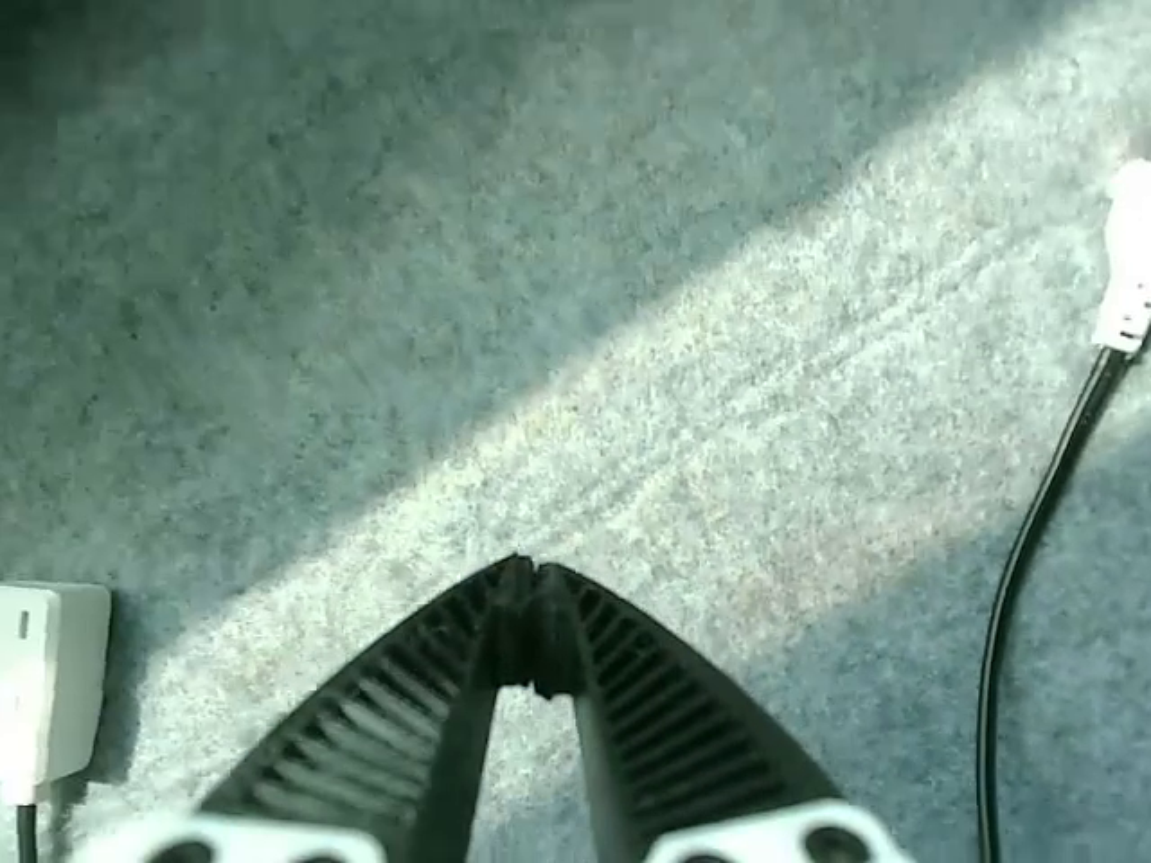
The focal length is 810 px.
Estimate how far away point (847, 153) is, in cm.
20.5
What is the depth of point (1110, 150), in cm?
19.3
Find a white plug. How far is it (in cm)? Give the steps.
Location: (54, 624)
Opposite edges: (55, 585), (55, 779)
Size in the image = 779 − 585 = 194 px
Physical size ≈ 5.0 cm
Depth = focal length × physical size ÷ size in the image = 810 × 5.0 ÷ 194 = 20.9 cm
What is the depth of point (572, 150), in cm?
21.8
